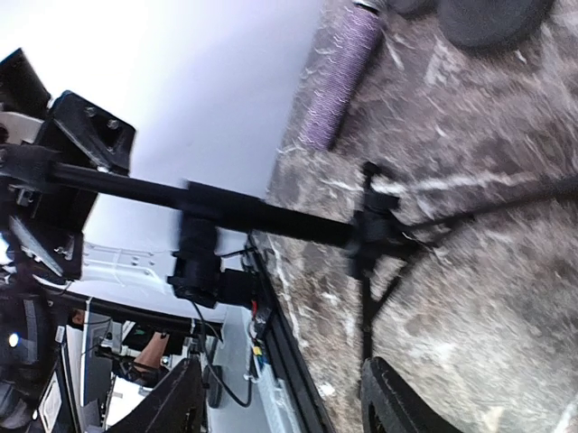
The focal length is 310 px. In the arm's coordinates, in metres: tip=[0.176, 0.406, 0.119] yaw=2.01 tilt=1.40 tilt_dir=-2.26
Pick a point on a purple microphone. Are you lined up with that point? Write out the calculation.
Purple microphone: pixel (358, 38)
Going straight down, the gripper lands at: (479, 364)
Error right in the image ≈ 0.024 m (measured in the arm's xy plane; from this camera angle, the point appears left of the landing spot)
Error up in the image ≈ 0.324 m
Image right, in the arm's axes = (cos(yaw), sin(yaw)) = (cos(2.01), sin(2.01)) = (-0.425, 0.905)
Image up, in the arm's axes = (-sin(yaw), cos(yaw)) = (-0.905, -0.425)
Move = error right × image right + error up × image up = 0.024 × (-0.425, 0.905) + 0.324 × (-0.905, -0.425) = (-0.303, -0.116) m
Goal = tip + move = (0.176, 0.406) + (-0.303, -0.116) = (-0.127, 0.290) m
Distance to move = √((-0.303)² + (-0.116)²) = 0.324 m
Lined up (within 0.02 m)? 0.324 ≥ 0.02, so no
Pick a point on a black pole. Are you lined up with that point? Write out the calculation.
Black pole: pixel (241, 212)
Going straight down, the gripper lands at: (479, 364)
Error right in the image ≈ -0.013 m
Error up in the image ≈ 0.073 m
Image right, in the arm's axes = (cos(yaw), sin(yaw)) = (cos(2.01), sin(2.01)) = (-0.425, 0.905)
Image up, in the arm's axes = (-sin(yaw), cos(yaw)) = (-0.905, -0.425)
Move = error right × image right + error up × image up = -0.013 × (-0.425, 0.905) + 0.073 × (-0.905, -0.425) = (-0.061, -0.043) m
Goal = tip + move = (0.176, 0.406) + (-0.061, -0.043) = (0.115, 0.363) m
Distance to move = √((-0.061)² + (-0.043)²) = 0.075 m
Lined up (within 0.02 m)? 0.075 ≥ 0.02, so no
